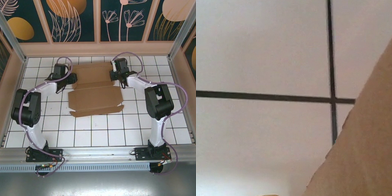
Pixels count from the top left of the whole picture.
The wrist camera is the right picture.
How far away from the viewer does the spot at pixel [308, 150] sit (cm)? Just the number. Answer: 17.6
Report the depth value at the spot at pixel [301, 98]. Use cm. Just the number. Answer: 18.5
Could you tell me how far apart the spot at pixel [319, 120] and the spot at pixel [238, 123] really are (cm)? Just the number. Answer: 4.7
